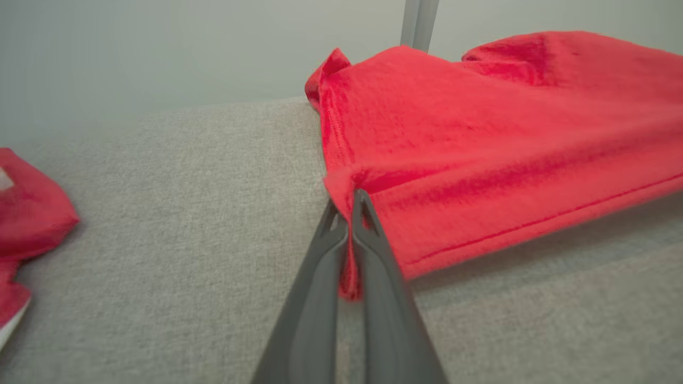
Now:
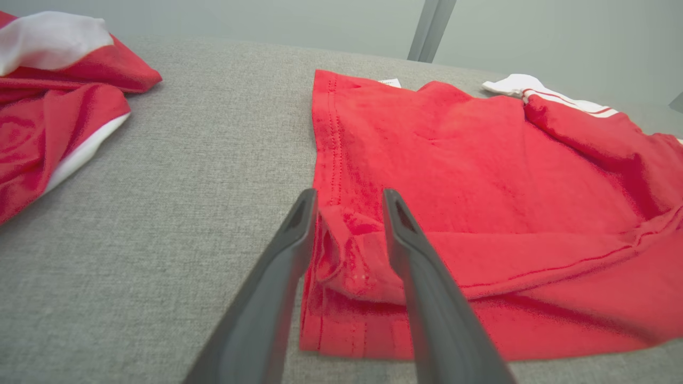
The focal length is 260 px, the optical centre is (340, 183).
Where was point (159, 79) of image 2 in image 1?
[75, 221]
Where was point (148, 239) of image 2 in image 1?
out of view
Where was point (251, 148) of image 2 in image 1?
[210, 338]
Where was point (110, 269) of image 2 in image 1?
out of view
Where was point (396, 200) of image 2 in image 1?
moved
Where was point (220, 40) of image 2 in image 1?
[174, 117]
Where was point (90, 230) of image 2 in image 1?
out of view
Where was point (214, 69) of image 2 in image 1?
[160, 174]
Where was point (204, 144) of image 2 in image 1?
[135, 344]
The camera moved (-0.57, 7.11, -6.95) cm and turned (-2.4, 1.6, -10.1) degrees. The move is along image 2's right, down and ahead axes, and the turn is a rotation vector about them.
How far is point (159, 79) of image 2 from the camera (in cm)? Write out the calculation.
Same point in image 1: (75, 221)
Lens distortion: too large to triangulate
Depth by eye ≈ 19.8 cm
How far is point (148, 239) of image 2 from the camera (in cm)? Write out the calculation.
Same point in image 1: out of view, so can't triangulate
Depth by eye ≈ 12.4 cm
